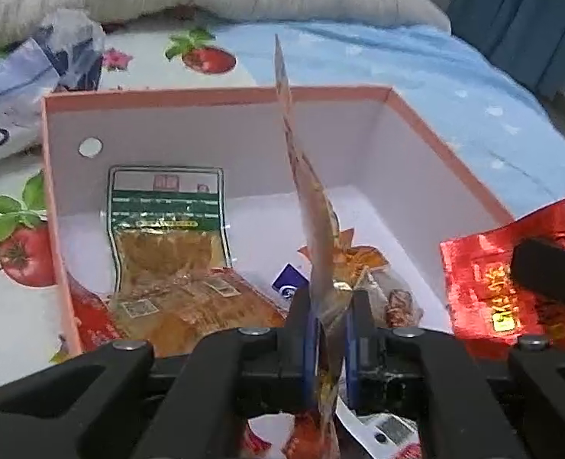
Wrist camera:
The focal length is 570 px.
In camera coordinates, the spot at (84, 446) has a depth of 6.9 centimetres.
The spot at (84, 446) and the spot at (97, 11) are 68.0 centimetres apart.
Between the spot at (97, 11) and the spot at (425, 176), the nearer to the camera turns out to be the spot at (425, 176).
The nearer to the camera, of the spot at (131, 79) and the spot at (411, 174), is the spot at (411, 174).
